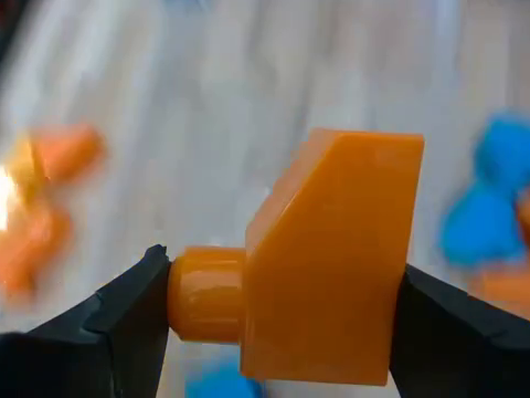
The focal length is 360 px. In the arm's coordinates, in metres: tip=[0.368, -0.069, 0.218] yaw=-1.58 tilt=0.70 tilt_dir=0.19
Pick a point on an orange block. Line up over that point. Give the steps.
Orange block: pixel (327, 254)
Spot straight below the gripper: (273, 264)
Error right in the image: about 0.014 m
Error up in the image: about -0.002 m
Image right, in the arm's axes = (cos(yaw), sin(yaw)) = (cos(-1.58), sin(-1.58)) = (-0.009, -1.000)
Image up, in the arm's axes = (-sin(yaw), cos(yaw)) = (1.000, -0.009)
Move = error right * image right + error up * image up = 0.014 * (-0.009, -1.000) + (-0.002) * (1.000, -0.009) = (-0.002, -0.014) m
New position = tip + move = (0.368, -0.069) + (-0.002, -0.014) = (0.366, -0.083) m
Distance to move = sqrt((-0.002)^2 + (-0.014)^2) = 0.014 m
Lined up before the move (within 0.02 m)? 0.014 < 0.02, so yes
